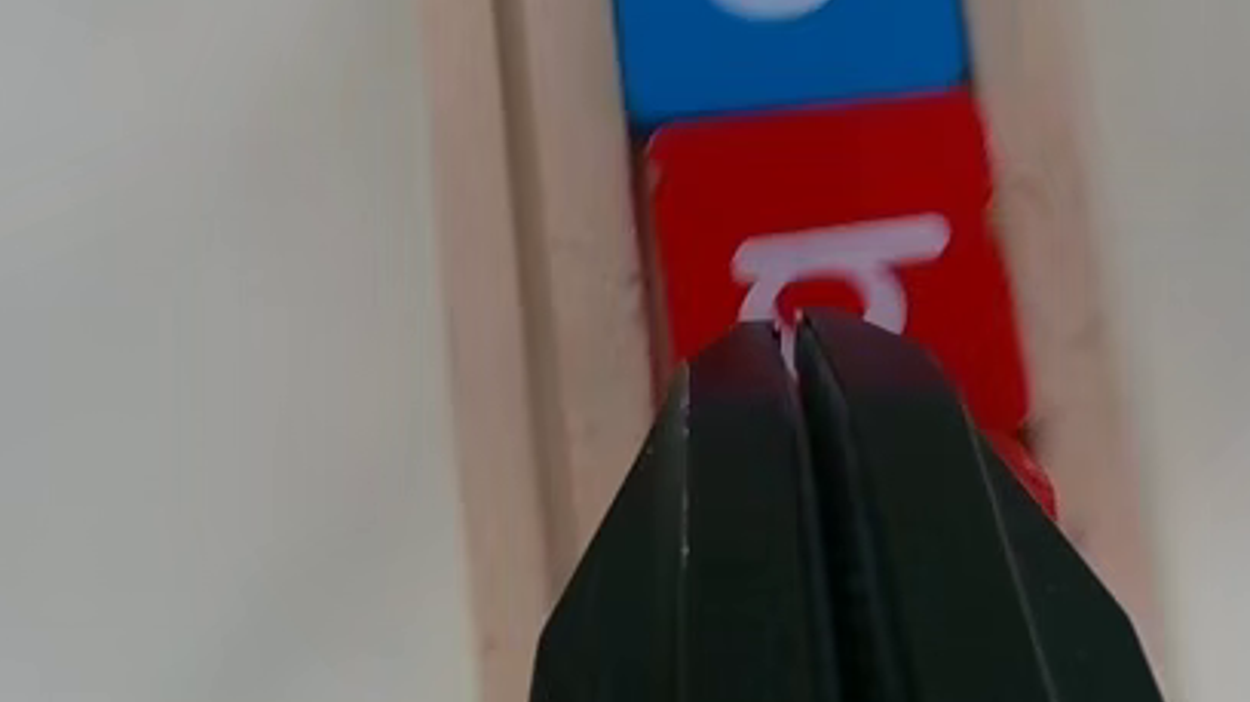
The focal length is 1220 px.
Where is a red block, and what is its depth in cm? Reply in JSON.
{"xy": [853, 203], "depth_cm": 10.7}
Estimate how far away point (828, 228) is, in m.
0.107
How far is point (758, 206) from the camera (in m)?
0.107
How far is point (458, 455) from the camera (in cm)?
11.2
